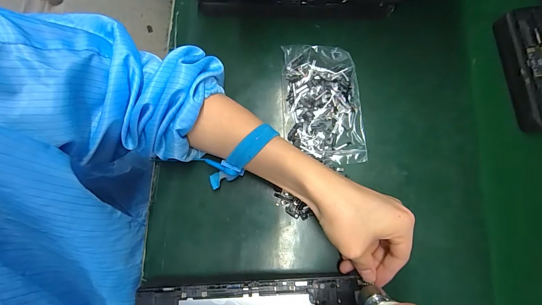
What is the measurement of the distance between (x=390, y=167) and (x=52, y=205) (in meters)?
0.330

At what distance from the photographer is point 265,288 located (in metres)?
0.279

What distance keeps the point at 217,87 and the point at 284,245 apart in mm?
189

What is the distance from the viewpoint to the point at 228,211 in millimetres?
319

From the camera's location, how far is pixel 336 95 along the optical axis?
32.8 cm

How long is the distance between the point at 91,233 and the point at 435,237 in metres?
0.353

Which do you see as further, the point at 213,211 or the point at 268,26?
the point at 268,26

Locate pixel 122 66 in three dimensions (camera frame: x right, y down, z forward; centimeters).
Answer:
(-13.3, -7.7, 24.2)

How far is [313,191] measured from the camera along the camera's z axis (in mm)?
245

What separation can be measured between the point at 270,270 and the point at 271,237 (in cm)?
3.6

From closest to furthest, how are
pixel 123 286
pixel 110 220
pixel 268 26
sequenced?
pixel 110 220 < pixel 123 286 < pixel 268 26

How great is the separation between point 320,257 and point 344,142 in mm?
137

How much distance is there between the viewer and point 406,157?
329 millimetres

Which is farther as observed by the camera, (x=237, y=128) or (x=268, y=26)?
(x=268, y=26)

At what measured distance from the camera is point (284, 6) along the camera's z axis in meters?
0.348

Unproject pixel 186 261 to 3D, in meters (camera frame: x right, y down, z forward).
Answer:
(-0.097, 0.125, 0.310)

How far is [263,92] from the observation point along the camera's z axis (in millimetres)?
347

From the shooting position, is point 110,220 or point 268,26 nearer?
point 110,220

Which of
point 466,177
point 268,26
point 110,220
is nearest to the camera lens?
point 110,220

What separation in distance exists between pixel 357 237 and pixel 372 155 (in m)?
0.121

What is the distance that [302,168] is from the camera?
0.822 feet

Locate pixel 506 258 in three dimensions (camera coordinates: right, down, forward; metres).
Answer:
(0.268, 0.120, 0.309)

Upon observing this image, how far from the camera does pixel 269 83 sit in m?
0.348
